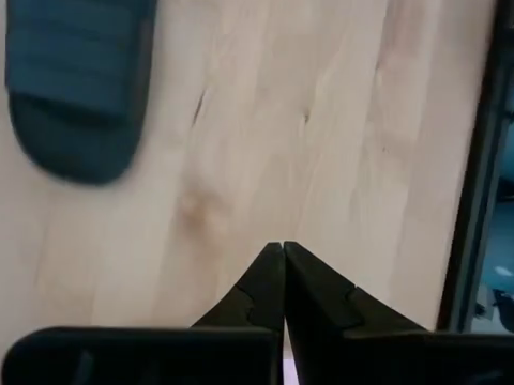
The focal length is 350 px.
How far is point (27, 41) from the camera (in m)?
0.210
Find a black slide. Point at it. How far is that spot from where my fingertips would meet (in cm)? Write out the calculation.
Where the fingertips would meet: at (272, 258), depth ≈ 11.0 cm
Black slide: at (78, 41), depth ≈ 20.8 cm
Ahead = object depth - fingertip depth = 20.8 - 11.0 = 9.8 cm
Right of the fingertips ≈ -10.7 cm
Down from the fingertips ≈ -11.4 cm
Total distance = sqrt(ahead^2 + right^2 + down^2) = sqrt(9.8^2 + (-10.7)^2 + (-11.4)^2) = 18.5 cm
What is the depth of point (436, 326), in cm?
28.1
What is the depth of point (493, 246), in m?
0.281
